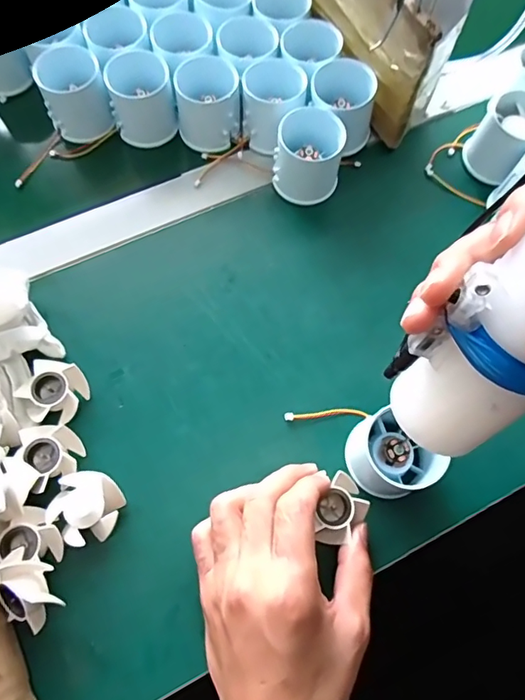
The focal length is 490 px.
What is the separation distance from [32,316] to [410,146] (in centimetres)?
34.7

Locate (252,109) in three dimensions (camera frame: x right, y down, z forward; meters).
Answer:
(-0.008, -0.196, 0.399)

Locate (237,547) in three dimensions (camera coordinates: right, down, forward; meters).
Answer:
(-0.014, 0.111, 0.274)

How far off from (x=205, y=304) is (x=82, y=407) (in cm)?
11.5

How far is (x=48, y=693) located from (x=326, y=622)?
0.563 feet

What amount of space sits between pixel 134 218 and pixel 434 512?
31.5cm

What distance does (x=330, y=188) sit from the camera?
414 millimetres

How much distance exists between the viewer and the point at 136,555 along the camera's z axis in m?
0.31

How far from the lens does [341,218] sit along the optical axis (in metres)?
0.41

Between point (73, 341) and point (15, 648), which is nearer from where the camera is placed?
point (15, 648)

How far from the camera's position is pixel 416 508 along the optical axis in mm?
323

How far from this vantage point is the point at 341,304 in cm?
37.1

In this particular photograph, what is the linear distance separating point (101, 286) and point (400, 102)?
0.911 feet

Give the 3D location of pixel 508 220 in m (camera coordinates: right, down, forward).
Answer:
(0.092, -0.049, 0.183)

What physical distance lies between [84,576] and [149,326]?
17.3 cm

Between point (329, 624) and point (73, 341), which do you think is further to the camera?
point (73, 341)

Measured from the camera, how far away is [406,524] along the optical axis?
32.0 cm

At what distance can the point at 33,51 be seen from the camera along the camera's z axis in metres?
0.42

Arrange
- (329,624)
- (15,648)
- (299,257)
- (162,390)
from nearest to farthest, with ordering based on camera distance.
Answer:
(329,624), (15,648), (162,390), (299,257)

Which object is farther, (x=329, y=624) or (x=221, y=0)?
(x=221, y=0)

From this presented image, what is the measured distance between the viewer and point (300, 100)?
39.6 centimetres

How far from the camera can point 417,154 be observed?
43.1cm

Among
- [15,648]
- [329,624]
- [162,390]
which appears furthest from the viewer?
[162,390]
